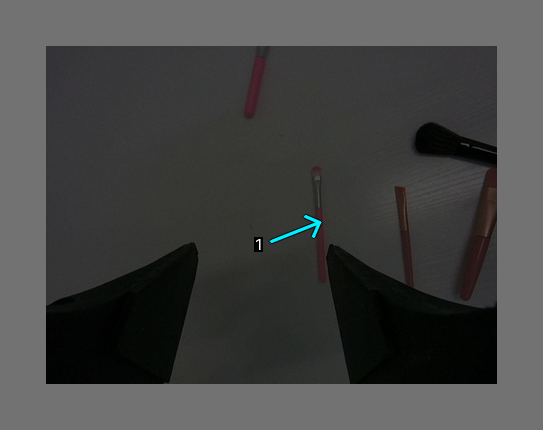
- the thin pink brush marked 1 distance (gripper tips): 11.3 cm
